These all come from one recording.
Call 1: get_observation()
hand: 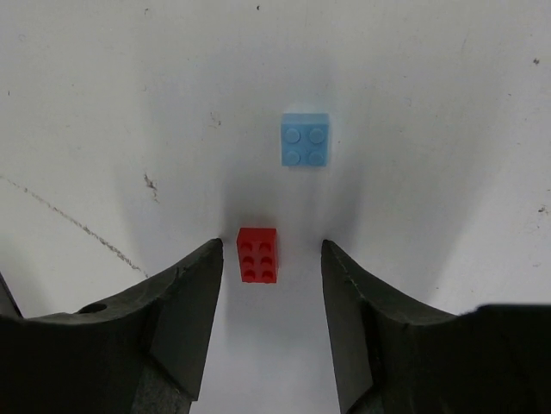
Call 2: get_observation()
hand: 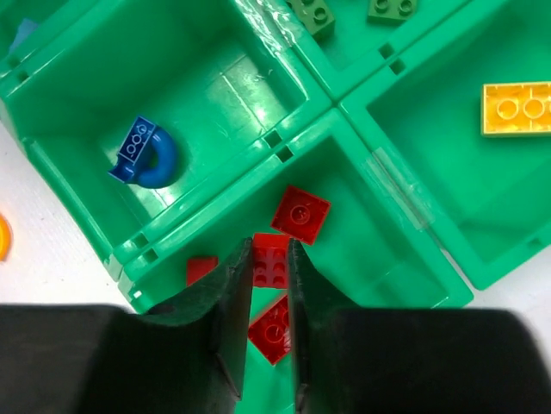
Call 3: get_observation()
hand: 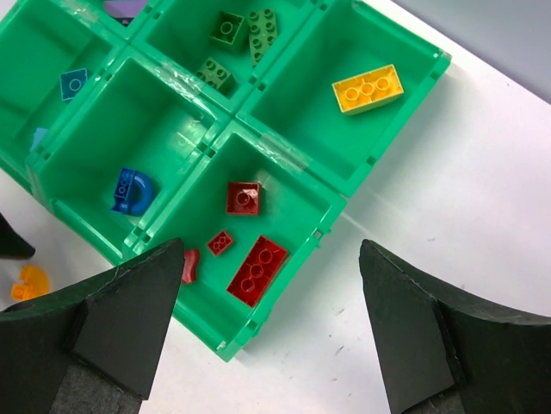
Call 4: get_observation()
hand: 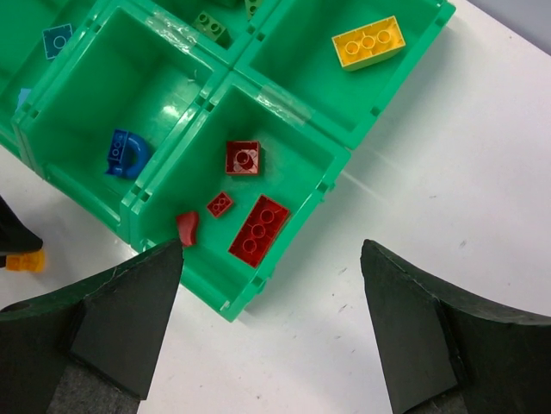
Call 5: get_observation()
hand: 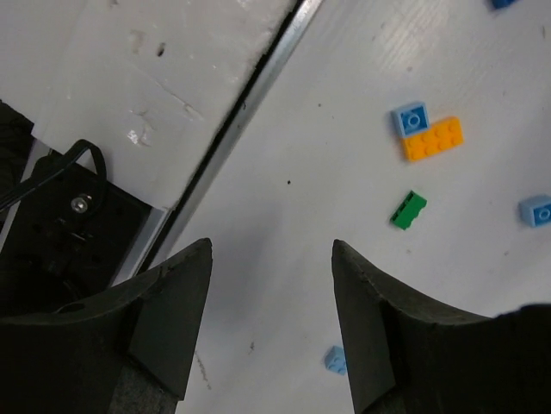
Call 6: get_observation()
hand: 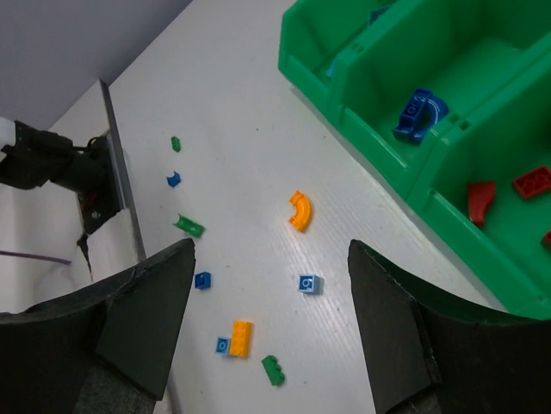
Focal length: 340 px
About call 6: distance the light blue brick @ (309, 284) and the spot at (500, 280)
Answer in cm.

About 15.2 cm.

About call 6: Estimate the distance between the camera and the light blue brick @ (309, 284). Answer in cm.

It's about 31.2 cm away.

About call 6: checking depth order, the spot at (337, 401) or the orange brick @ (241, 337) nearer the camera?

The closer one is the spot at (337, 401).

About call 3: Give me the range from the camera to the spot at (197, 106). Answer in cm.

Depth: 29.4 cm.

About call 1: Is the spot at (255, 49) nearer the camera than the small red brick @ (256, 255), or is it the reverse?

The closer one is the spot at (255, 49).

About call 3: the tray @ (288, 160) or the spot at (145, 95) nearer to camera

Pretty sure it's the tray @ (288, 160).

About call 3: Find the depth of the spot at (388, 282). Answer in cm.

Somewhere near 10.7 cm.

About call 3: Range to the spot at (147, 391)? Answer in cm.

11.2 cm or so.

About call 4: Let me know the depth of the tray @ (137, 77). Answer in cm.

That's 34.9 cm.

